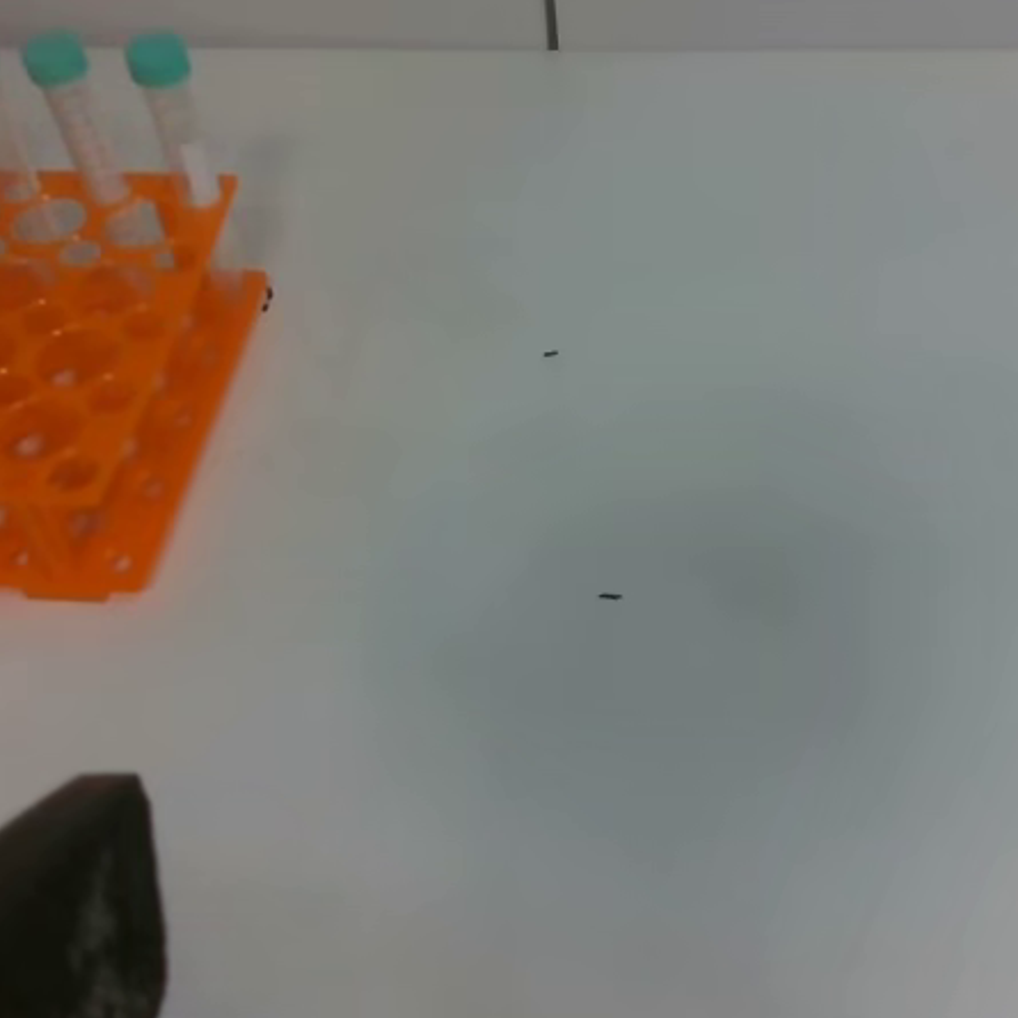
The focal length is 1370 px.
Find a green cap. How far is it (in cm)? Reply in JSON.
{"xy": [56, 62], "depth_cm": 48.9}
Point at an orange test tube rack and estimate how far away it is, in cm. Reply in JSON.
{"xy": [56, 371], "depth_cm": 48.2}
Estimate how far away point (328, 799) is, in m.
0.420
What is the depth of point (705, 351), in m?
0.544
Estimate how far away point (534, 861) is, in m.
0.403
